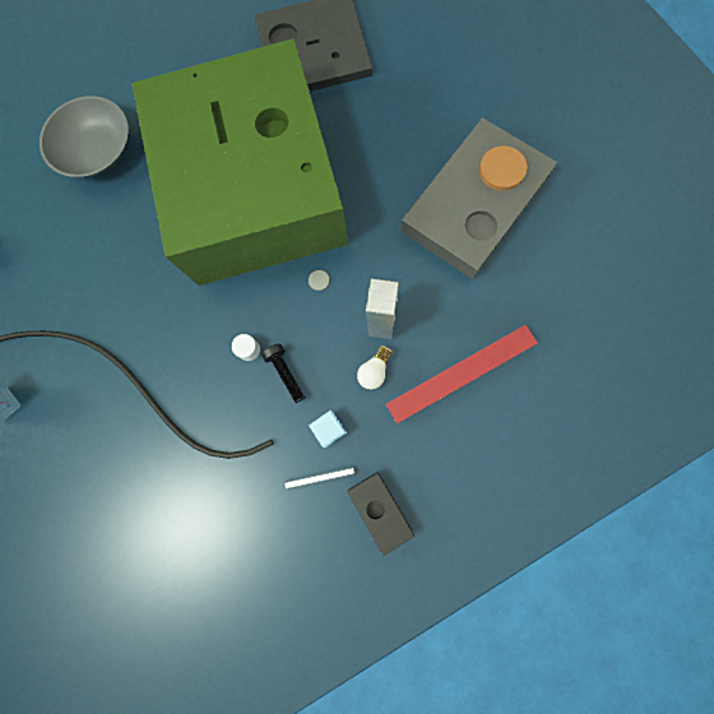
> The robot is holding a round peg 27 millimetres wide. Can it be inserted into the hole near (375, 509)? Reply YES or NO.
NO.
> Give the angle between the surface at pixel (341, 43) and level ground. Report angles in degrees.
About 0 deg.
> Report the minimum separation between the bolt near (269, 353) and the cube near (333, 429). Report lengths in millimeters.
About 26 millimetres.
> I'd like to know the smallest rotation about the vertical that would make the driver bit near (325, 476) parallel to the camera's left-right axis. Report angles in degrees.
About 12 deg.
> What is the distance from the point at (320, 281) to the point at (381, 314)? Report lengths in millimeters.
About 121 millimetres.
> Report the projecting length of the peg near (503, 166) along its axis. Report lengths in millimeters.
About 7 millimetres.
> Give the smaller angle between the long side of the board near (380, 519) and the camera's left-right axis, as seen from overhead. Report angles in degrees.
About 59 deg.
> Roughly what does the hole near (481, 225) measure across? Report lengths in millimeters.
About 32 millimetres.
